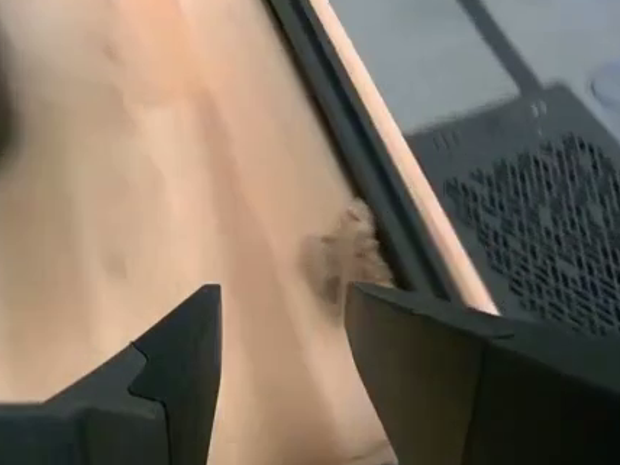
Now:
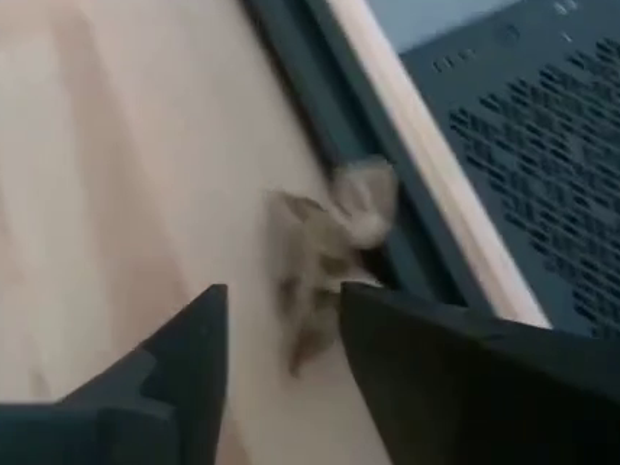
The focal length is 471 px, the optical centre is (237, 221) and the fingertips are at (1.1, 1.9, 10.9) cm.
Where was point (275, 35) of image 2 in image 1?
[329, 113]
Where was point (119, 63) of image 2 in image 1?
[231, 121]
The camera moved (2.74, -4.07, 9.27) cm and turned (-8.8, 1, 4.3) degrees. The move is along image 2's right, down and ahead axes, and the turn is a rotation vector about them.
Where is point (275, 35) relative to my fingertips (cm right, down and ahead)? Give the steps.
Same point in image 1: (329, 113)
Lens distortion: small
Corrected for the turn = (329, 113) rotated by (8.8, -1, -4.3) degrees = (313, 27)
Shift in x = 313 - 275 = 38 px
Pixels from centre = 313 - 237 = 76 px
Depth = (focal length * move right - pixels from centre * move ahead) / shift = (471 * 2.74 - 76 * 9.27) / 38 = (1290.54 - 704.52) / 38 = 586.02 / 38 = 15.4 cm
Right of the camera = (x - centre x) * depth / focal length = (275 - 237) * 15.4 / 471 = 1.2 cm
Down from the camera = (y - centre y) * depth / focal length = (35 - 221) * 15.4 / 471 = -6.1 cm
From the fingertips = (right, down, depth) - fingertips = (1.2, -6.1, 15.4) - (1.1, 1.9, 10.9) = (0.1, -8.0, 4.5) cm
Between the fingers? no
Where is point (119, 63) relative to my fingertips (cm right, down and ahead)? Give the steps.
Same point in image 1: (231, 121)
Lens distortion: small
Corrected for the turn = (231, 121) rotated by (8.8, -1, -4.3) degrees = (212, 43)
Shift in x = 212 - 119 = 93 px
Pixels from centre = 212 - 237 = -25 px
Depth = (focal length * move right - pixels from centre * move ahead) / shift = (471 * 2.74 - (-25) * 9.27) / 93 = (1290.54 - (-231.75)) / 93 = 1522.29 / 93 = 16.4 cm
Right of the camera = (x - centre x) * depth / focal length = (119 - 237) * 16.4 / 471 = -4.1 cm
Down from the camera = (y - centre y) * depth / focal length = (63 - 221) * 16.4 / 471 = -5.5 cm
From the fingertips = (right, down, depth) - fingertips = (-4.1, -5.5, 16.4) - (1.1, 1.9, 10.9) = (-5.2, -7.4, 5.5) cm
Between the fingers? no
